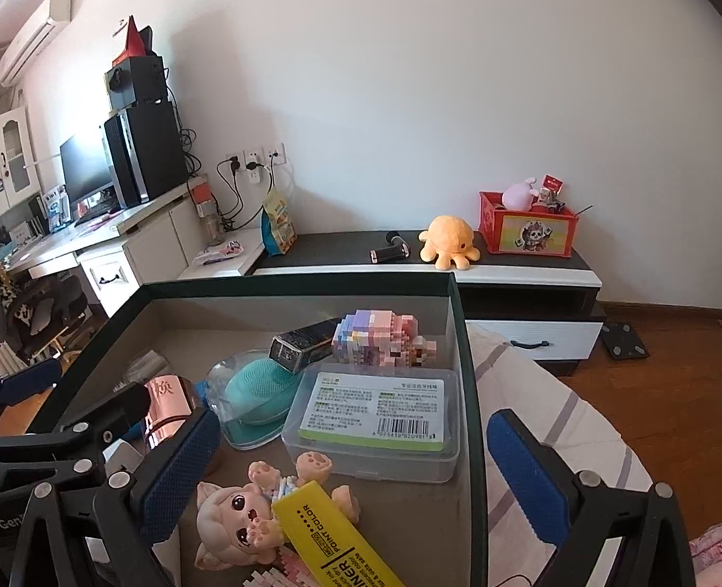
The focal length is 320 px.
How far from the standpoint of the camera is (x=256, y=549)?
97 mm

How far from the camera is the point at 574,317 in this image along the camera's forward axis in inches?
35.26

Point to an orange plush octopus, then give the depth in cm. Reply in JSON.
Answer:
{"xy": [448, 239], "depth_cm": 93.7}

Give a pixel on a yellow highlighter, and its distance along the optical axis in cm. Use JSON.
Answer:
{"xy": [357, 558], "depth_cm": 8.6}

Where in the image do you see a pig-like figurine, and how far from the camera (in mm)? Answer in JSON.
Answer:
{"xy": [238, 524], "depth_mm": 101}

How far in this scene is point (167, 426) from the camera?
138 millimetres

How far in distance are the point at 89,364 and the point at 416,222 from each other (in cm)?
117.7

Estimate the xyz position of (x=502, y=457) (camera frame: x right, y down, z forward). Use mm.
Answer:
(49, 54, 90)

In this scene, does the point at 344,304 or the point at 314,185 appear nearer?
the point at 344,304

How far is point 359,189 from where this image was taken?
118.1 centimetres

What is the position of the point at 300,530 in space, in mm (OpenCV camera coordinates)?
(-21, 84, 90)

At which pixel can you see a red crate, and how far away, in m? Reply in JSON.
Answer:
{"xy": [528, 223], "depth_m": 0.946}

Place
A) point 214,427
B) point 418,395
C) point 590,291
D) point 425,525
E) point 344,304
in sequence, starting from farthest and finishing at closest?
point 590,291 > point 344,304 > point 418,395 > point 425,525 > point 214,427

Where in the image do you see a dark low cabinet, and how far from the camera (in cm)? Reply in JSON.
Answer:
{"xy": [513, 267], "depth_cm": 93.5}

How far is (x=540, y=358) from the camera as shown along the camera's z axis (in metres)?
1.010

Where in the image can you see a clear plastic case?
(378, 415)

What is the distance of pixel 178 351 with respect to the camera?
24.8 centimetres

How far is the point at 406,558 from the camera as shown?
4.34 inches

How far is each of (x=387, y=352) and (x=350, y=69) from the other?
1123mm

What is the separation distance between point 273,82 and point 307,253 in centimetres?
68.2

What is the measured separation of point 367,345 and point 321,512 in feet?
0.335

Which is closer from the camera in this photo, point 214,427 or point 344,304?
point 214,427

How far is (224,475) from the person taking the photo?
152mm
